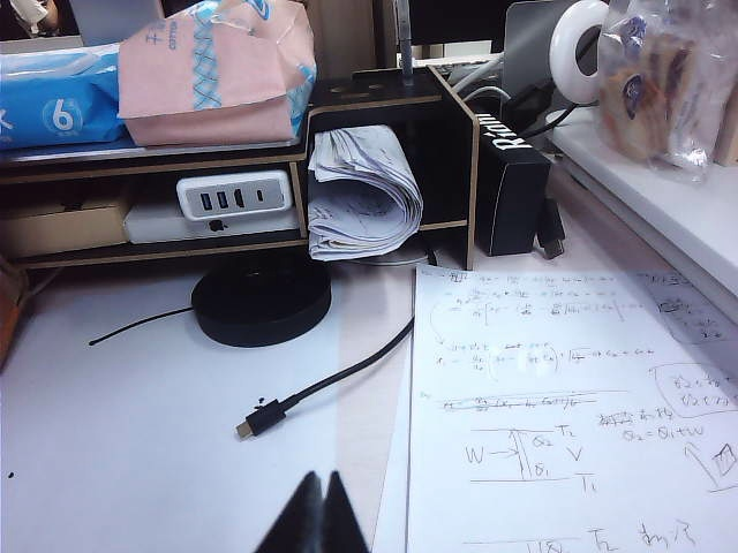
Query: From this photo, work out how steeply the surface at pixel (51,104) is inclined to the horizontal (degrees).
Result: 62
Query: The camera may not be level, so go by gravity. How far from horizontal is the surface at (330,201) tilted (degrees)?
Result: 17
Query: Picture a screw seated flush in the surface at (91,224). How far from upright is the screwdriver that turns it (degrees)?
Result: 87
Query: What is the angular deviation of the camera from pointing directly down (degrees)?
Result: 58
